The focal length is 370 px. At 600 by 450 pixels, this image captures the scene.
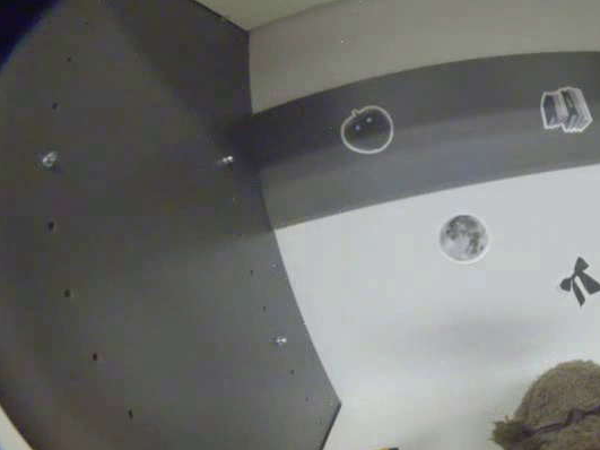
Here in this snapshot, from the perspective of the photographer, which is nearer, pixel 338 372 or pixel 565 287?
pixel 565 287

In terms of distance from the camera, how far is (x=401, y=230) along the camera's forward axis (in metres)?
0.283

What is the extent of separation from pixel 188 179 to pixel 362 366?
0.788ft

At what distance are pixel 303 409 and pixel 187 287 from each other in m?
0.157

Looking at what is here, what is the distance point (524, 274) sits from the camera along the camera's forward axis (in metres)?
0.251

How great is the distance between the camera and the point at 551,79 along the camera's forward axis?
0.727ft

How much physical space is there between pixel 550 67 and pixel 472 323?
0.265 m

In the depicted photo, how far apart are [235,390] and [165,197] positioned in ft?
0.450

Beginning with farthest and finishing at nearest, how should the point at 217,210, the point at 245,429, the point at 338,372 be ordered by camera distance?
the point at 338,372
the point at 217,210
the point at 245,429

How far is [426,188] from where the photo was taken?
27.1 centimetres

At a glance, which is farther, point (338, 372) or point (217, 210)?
point (338, 372)

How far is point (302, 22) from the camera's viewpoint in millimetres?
293

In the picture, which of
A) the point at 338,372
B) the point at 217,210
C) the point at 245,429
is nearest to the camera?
the point at 245,429

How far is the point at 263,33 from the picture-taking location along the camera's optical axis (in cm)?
30.8

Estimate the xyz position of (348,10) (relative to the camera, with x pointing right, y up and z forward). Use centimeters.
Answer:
(1.6, 21.7, 27.7)

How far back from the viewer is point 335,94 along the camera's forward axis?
288 mm

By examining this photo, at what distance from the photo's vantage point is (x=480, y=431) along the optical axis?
0.221 metres

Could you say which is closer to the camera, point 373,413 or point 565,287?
point 565,287

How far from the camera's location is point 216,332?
219 mm

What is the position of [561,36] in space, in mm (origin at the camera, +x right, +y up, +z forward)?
(191, 197, 213)

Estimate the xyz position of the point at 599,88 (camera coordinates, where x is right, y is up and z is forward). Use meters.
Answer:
(0.226, 0.144, 0.205)

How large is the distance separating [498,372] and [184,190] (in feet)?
1.031
